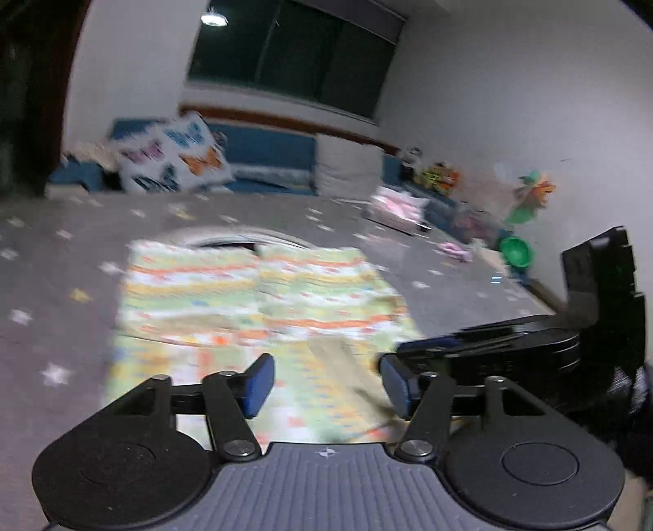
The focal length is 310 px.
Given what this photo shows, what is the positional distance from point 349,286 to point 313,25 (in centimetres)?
296.1

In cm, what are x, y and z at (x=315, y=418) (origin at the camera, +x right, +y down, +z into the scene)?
(-0.9, 9.2, 20.1)

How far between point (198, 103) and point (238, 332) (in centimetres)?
220.8

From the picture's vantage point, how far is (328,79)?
8.200 feet

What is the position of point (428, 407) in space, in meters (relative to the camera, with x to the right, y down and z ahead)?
(0.029, 0.035, 0.080)

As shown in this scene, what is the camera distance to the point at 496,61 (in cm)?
170.6

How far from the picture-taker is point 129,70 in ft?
3.860

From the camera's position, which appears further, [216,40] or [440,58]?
[440,58]

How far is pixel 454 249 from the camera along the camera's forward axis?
669mm

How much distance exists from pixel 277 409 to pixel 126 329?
0.162 meters

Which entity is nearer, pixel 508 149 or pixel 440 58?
pixel 508 149

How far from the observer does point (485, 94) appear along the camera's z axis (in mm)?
1880

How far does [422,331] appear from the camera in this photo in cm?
36.6

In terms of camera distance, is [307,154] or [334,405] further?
[307,154]

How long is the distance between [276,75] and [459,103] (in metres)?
1.651

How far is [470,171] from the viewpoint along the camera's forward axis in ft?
7.070

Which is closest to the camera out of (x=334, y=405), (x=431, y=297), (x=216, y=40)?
(x=334, y=405)

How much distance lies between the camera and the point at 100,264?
0.294 metres

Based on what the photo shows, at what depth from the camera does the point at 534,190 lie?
1.643 metres

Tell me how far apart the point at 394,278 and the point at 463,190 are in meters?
2.169

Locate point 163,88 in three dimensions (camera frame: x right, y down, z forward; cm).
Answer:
(-102.1, -122.5, 138.1)

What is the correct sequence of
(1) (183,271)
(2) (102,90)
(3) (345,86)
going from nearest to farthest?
(1) (183,271) < (2) (102,90) < (3) (345,86)

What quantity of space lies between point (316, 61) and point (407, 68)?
946 millimetres
